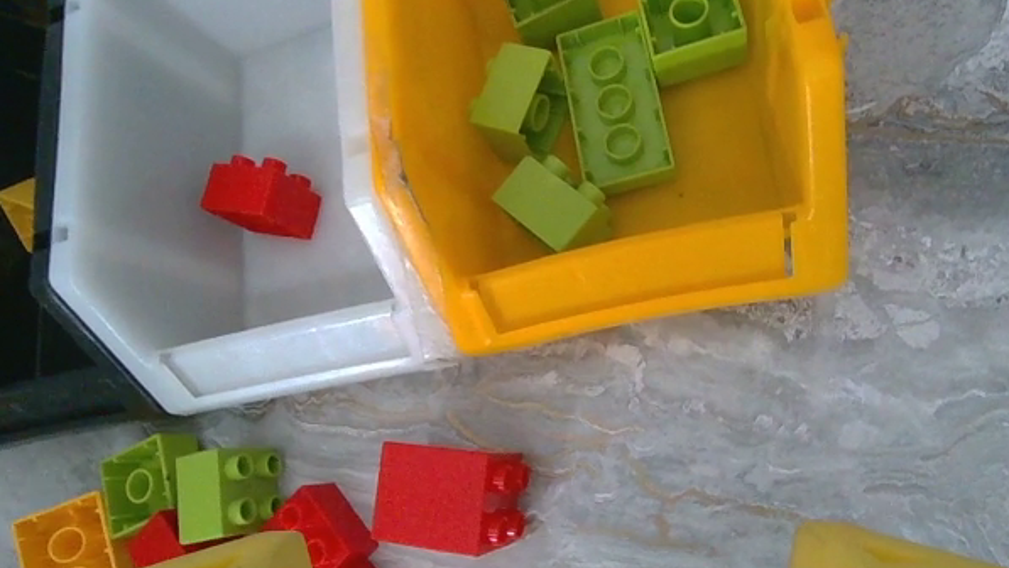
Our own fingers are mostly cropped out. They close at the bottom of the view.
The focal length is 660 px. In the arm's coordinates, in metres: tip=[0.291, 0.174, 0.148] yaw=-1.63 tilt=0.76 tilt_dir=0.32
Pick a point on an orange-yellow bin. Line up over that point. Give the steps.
Orange-yellow bin: at (746, 229)
Where the gripper would land: (683, 513)
Gap right in the image ≈ 0.029 m
Gap up in the image ≈ 0.078 m
Image right, in the arm's axes = (cos(yaw), sin(yaw)) = (cos(-1.63), sin(-1.63)) = (-0.059, -0.998)
Image up, in the arm's axes = (-sin(yaw), cos(yaw)) = (0.998, -0.059)
Move = gap right × image right + gap up × image up = 0.029 × (-0.059, -0.998) + 0.078 × (0.998, -0.059) = (0.076, -0.034) m
New position = tip + move = (0.291, 0.174) + (0.076, -0.034) = (0.367, 0.140) m
Length of the move = √(0.076² + (-0.034)²) = 0.083 m
Lined up before moving (within 0.02 m)? 0.083 ≥ 0.02, so no
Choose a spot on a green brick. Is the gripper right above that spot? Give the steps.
Green brick: at (227, 487)
Where the gripper would land: (683, 513)
Gap right in the image ≈ -0.157 m
Gap up in the image ≈ 0.010 m
Image right, in the arm's axes = (cos(yaw), sin(yaw)) = (cos(-1.63), sin(-1.63)) = (-0.059, -0.998)
Image up, in the arm's axes = (-sin(yaw), cos(yaw)) = (0.998, -0.059)
Move = gap right × image right + gap up × image up = -0.157 × (-0.059, -0.998) + 0.010 × (0.998, -0.059) = (0.019, 0.156) m
New position = tip + move = (0.291, 0.174) + (0.019, 0.156) = (0.310, 0.330) m
Length of the move = √(0.019² + 0.156²) = 0.157 m
Lined up (within 0.02 m)? 0.157 ≥ 0.02, so no
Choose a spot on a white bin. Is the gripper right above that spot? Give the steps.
White bin: at (200, 38)
Where the gripper would land: (683, 513)
Gap right in the image ≈ -0.190 m
Gap up in the image ≈ 0.201 m
Image right, in the arm's axes = (cos(yaw), sin(yaw)) = (cos(-1.63), sin(-1.63)) = (-0.059, -0.998)
Image up, in the arm's axes = (-sin(yaw), cos(yaw)) = (0.998, -0.059)
Move = gap right × image right + gap up × image up = -0.190 × (-0.059, -0.998) + 0.201 × (0.998, -0.059) = (0.212, 0.178) m
New position = tip + move = (0.291, 0.174) + (0.212, 0.178) = (0.503, 0.352) m
Length of the move = √(0.212² + 0.178²) = 0.277 m
Lined up (within 0.02 m)? 0.277 ≥ 0.02, so no
